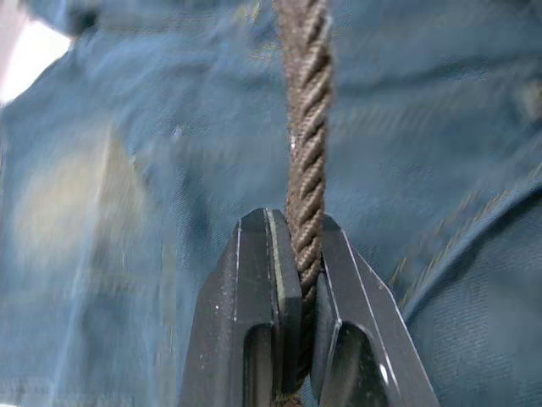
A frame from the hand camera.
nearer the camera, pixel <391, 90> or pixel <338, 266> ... Pixel <338, 266>
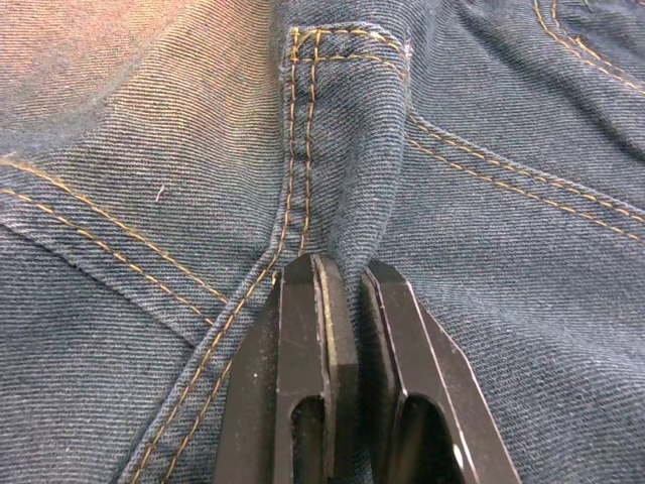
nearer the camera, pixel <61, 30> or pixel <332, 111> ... Pixel <332, 111>
